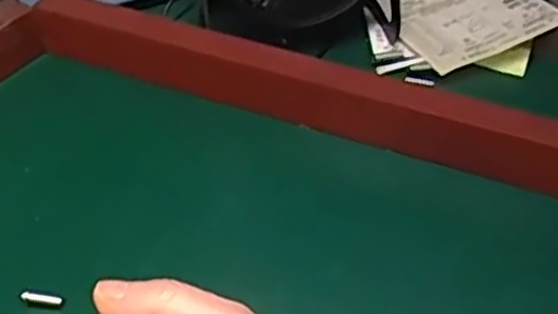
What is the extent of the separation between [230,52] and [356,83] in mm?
85

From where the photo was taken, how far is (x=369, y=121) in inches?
18.45

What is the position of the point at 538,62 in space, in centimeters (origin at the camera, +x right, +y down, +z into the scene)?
(18.8, -6.8, 54.8)

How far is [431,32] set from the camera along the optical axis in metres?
0.560

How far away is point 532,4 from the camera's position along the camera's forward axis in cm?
55.9

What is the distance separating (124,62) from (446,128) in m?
0.223

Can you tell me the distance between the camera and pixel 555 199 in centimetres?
45.0

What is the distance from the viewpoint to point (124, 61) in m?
0.518

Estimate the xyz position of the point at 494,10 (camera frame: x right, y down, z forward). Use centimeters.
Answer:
(16.0, -10.9, 56.3)

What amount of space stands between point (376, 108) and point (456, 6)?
166 millimetres

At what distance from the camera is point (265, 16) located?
1.756 feet

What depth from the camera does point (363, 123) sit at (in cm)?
47.1

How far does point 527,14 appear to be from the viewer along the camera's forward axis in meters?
0.553

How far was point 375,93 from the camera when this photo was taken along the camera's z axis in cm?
45.8

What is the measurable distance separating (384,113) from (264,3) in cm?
13.6

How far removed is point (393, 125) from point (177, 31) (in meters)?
0.157

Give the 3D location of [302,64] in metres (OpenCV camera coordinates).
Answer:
(0.015, -0.057, 0.470)
